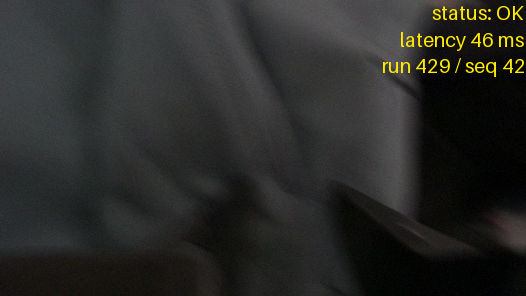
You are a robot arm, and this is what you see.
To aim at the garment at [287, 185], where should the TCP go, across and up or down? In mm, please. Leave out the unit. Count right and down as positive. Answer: -1, -6
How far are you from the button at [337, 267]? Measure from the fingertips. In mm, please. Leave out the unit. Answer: 34
